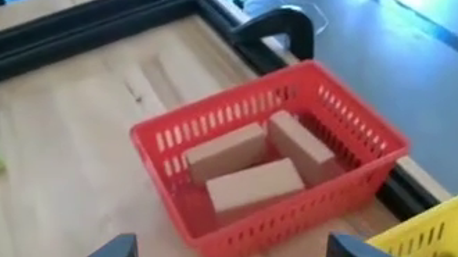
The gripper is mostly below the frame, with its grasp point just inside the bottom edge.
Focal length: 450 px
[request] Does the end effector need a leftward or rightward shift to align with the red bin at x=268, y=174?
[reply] right
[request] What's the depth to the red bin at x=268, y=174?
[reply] 303 millimeters
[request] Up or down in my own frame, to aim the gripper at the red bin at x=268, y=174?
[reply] down
